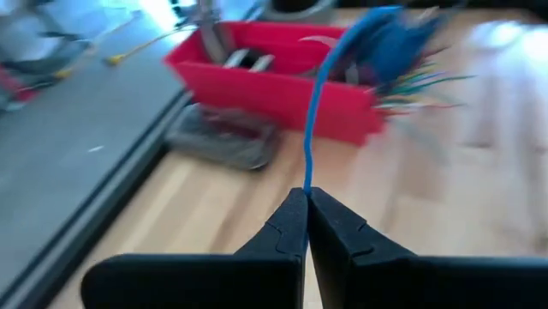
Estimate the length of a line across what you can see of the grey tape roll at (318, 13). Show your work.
Physical span ≈ 12.4 cm
Edges: (263, 12), (333, 12)
Apparent span = 333 - 263 = 70 px
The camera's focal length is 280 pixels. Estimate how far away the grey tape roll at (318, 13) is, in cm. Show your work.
Depth = focal length × physical span / apparent span = 280 × 12.4 / 70 = 49.6 cm
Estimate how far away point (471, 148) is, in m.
0.302
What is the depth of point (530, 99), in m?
0.322
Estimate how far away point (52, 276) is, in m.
0.320
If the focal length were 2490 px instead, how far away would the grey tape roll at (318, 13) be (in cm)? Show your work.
Depth = focal length × physical span / apparent span = 2490 × 12.4 / 70 = 441.1 cm
